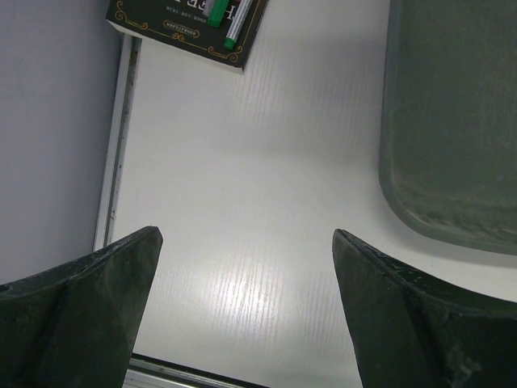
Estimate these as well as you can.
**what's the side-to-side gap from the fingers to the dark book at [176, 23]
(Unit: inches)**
Roughly 3.4in to the left.

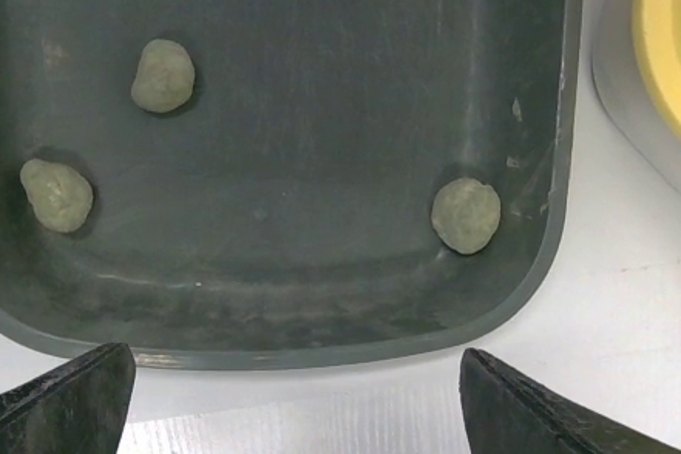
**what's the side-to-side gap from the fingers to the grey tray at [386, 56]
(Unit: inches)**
Roughly 1.2in to the right.

